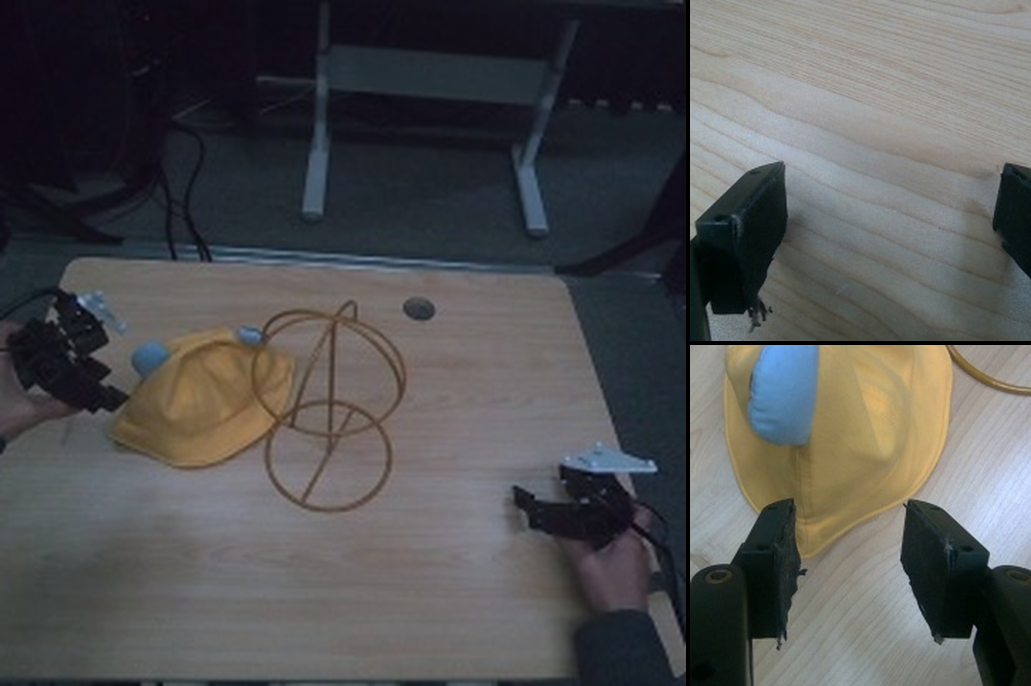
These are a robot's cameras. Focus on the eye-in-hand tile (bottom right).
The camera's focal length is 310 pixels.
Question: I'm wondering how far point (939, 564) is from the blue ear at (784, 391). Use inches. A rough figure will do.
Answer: 3 in.

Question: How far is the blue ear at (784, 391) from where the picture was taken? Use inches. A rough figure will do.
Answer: 4 in.

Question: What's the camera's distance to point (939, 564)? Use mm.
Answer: 81 mm.

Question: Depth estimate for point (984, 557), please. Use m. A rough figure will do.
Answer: 0.08 m.

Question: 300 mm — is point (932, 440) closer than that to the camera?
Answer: Yes.

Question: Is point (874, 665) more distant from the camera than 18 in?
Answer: No.

